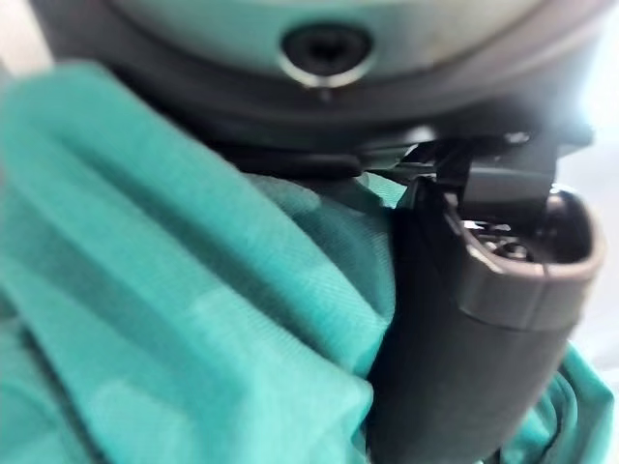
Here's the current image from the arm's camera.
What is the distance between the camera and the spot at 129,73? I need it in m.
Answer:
about 0.048 metres
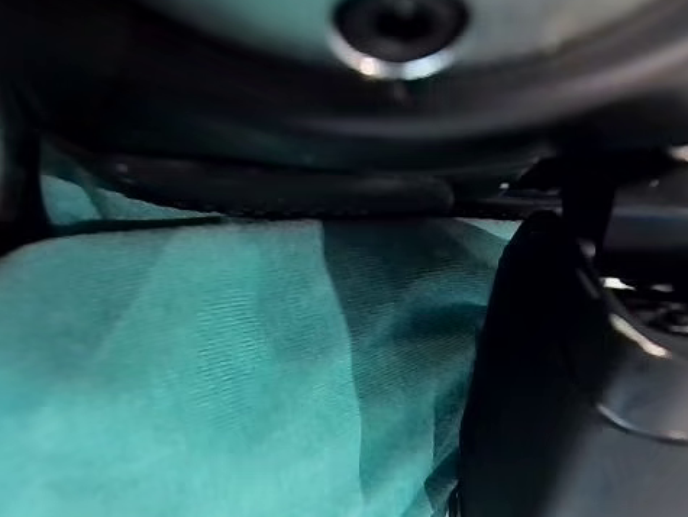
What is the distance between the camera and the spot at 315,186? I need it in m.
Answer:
about 0.066 metres
